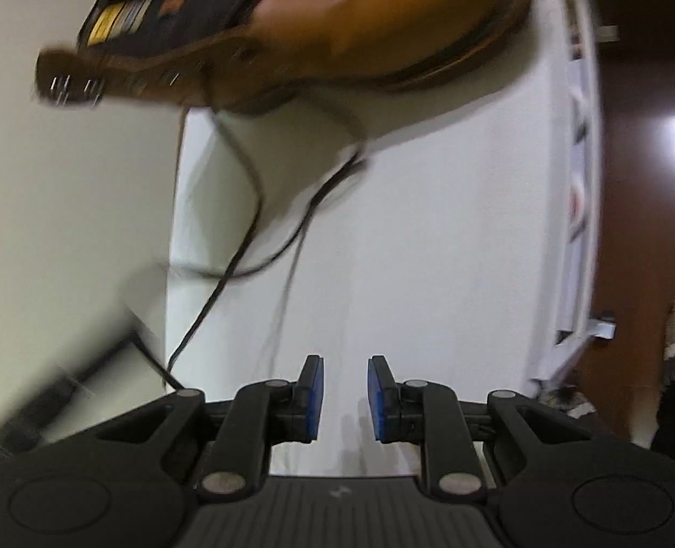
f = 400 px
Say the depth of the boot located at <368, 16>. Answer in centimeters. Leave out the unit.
16.0
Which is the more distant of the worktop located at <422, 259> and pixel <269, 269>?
pixel <269, 269>
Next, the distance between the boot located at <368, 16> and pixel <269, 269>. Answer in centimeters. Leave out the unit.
21.1
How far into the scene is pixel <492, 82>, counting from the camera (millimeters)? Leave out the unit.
186
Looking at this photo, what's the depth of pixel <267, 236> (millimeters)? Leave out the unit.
325
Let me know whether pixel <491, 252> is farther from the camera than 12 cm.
yes
